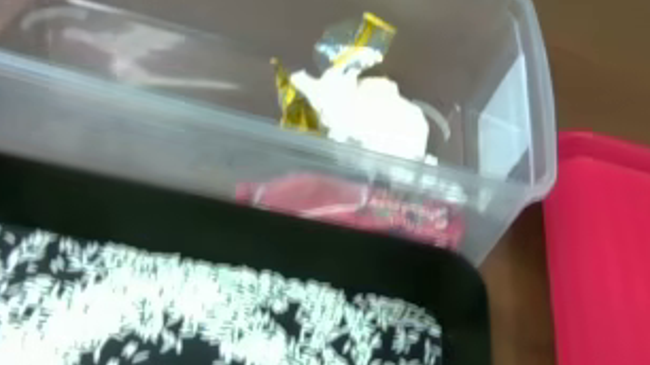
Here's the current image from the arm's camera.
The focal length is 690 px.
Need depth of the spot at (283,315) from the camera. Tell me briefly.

It's 345 mm away.

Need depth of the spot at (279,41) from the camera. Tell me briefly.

It's 464 mm away.

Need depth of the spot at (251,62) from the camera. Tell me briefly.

It's 462 mm away.

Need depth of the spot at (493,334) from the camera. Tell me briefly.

It's 362 mm away.

